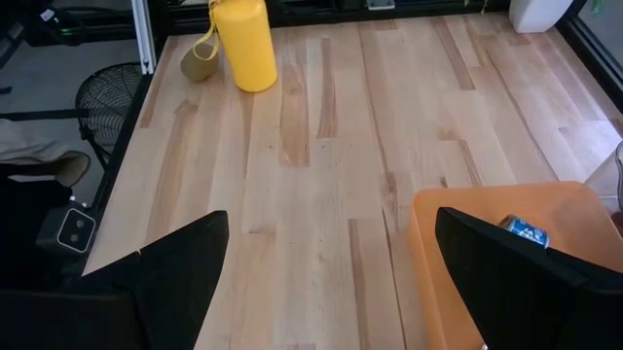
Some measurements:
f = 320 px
Query: Work out which of pixel [369, 170] and the fruit near [197, 62] is closer to the camera.
Result: pixel [369, 170]
Query: How far does the bottle near [244, 44] lie from the point of view of this shot (m)?
Result: approx. 0.447 meters
Query: Quick one: depth of pixel [78, 144] (m)?
Result: approx. 1.579 meters
Query: Determine the additional camera distance of pixel [334, 61] over pixel [599, 202]. Use m.
Result: approx. 0.240 meters
Query: checking depth order, pixel [534, 46] or pixel [102, 252] nearer the camera?
Result: pixel [102, 252]
Query: depth from camera for pixel [129, 239]
Use m.
Result: approx. 0.390 meters
